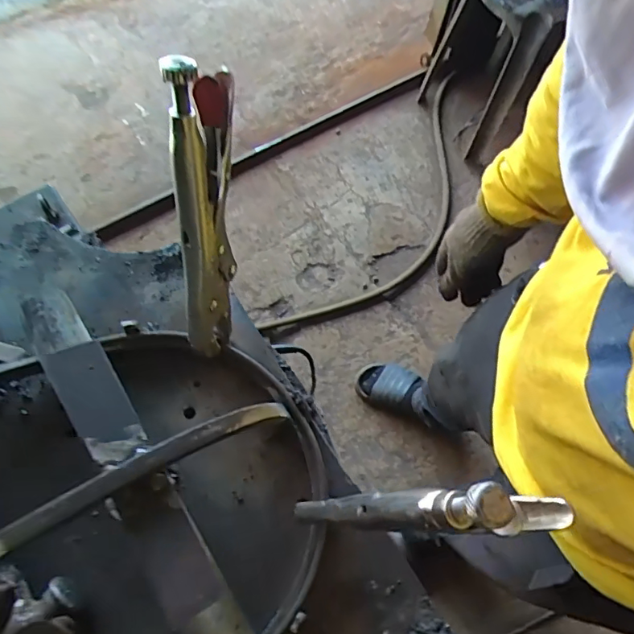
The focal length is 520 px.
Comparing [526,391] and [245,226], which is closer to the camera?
[526,391]

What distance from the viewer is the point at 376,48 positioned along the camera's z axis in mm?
1677

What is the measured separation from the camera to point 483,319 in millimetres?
577

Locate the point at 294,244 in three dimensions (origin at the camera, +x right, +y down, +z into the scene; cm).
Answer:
(-5.7, -18.6, 133.1)

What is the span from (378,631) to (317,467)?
0.10m

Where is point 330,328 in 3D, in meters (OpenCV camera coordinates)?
(0.032, 0.029, 1.260)

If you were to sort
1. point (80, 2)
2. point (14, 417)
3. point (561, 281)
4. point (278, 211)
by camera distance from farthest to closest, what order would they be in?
point (80, 2) > point (278, 211) > point (14, 417) > point (561, 281)

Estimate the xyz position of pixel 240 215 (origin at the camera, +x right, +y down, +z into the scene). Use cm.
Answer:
(-20.0, -26.7, 135.4)

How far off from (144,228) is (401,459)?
0.85m

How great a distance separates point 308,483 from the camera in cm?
33.4

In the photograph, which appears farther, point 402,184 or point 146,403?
point 402,184

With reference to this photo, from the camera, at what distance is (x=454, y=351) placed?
62.4 centimetres

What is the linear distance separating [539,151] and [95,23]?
176.5 cm

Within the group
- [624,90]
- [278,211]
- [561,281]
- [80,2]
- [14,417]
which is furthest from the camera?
[80,2]

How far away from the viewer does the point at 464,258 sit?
1.914 feet

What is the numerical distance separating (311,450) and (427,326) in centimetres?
100.0

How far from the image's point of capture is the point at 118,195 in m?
1.34

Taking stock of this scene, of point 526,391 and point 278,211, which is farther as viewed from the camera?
point 278,211

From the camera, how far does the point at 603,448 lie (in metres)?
0.24

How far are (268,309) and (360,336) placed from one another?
23.5cm

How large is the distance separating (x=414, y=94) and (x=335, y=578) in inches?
60.85

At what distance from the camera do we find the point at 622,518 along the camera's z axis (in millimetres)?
253

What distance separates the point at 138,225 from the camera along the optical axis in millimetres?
1316
